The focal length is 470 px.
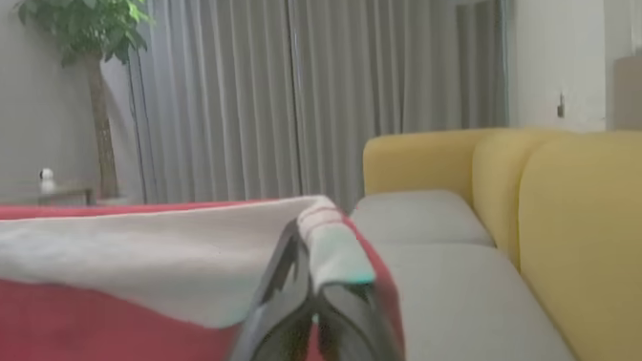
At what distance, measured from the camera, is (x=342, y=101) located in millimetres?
3712

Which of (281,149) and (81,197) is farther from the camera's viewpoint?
(281,149)

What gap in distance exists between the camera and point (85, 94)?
11.267 ft

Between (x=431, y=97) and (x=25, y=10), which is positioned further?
(x=431, y=97)

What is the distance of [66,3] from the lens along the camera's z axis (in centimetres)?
291.4

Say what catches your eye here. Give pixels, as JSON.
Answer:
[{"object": "garment", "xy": [33, 348]}]

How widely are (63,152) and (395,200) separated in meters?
2.334

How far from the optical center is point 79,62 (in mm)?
3390

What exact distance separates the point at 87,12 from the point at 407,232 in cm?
255.6

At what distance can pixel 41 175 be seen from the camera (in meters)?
2.970

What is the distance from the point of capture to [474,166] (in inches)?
99.00

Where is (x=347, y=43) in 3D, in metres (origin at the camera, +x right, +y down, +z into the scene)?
(0.200, -1.056, 3.657)

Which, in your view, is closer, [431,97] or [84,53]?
[84,53]

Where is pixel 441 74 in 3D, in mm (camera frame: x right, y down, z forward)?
(902, -789, 3557)

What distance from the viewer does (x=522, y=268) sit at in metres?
1.384

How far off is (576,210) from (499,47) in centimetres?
290.9

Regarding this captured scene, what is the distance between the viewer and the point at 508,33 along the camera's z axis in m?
3.213

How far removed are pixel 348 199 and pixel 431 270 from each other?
8.299 feet
